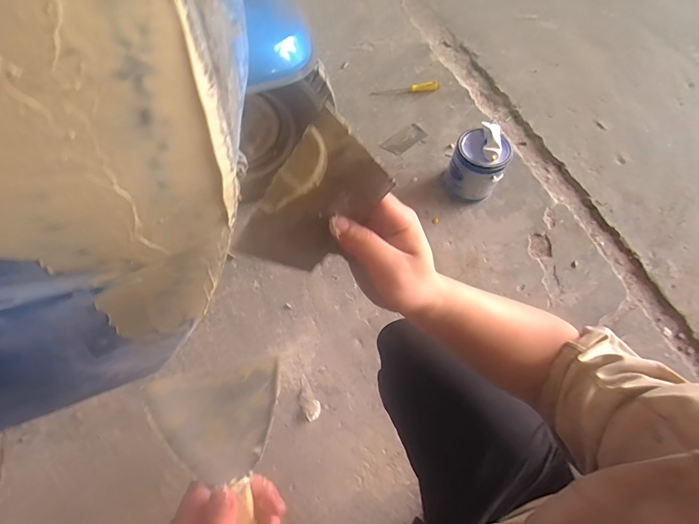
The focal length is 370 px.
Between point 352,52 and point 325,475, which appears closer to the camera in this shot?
point 325,475

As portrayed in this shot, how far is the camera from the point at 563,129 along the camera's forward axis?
1.242 m

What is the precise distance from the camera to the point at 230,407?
0.280 metres

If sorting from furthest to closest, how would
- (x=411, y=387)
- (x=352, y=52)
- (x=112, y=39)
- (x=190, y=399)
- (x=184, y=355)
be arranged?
(x=352, y=52), (x=184, y=355), (x=411, y=387), (x=190, y=399), (x=112, y=39)

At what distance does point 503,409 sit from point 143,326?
458 millimetres

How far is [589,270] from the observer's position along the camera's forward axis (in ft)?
3.577

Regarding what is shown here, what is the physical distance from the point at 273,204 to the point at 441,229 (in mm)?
888

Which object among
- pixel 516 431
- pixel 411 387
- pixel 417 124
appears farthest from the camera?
pixel 417 124

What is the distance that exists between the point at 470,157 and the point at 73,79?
38.91 inches

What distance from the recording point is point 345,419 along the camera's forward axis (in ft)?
2.927

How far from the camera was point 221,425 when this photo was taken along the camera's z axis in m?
0.281

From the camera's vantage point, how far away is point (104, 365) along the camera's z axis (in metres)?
0.425

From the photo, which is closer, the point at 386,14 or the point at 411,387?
the point at 411,387

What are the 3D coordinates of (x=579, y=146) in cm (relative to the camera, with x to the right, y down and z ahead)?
(77.0, -38.7, 123.0)

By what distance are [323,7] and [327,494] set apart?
179.5 cm

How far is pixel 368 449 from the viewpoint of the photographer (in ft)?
2.850

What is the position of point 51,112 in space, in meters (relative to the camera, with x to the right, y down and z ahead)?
(-0.138, -0.069, 0.170)

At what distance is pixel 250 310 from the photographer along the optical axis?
1.009 meters

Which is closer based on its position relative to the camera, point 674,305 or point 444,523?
point 444,523

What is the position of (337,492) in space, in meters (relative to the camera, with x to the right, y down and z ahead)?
(-0.026, 0.524, 0.833)

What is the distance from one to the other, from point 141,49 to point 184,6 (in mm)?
28

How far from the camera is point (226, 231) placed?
0.325 meters
